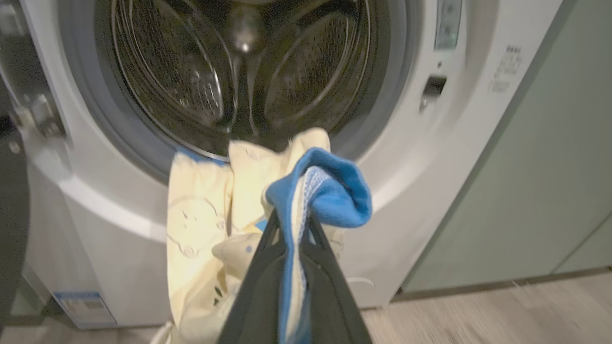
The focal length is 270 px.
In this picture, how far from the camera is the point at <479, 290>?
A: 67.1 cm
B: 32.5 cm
A
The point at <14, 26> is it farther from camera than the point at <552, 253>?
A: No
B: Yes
A
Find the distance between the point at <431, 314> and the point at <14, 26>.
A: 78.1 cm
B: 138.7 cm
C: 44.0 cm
A
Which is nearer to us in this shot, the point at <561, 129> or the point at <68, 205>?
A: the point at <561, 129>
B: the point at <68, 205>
B
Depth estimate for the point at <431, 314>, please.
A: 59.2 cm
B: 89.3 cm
A
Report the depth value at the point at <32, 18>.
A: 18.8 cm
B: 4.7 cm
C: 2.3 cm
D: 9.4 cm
A
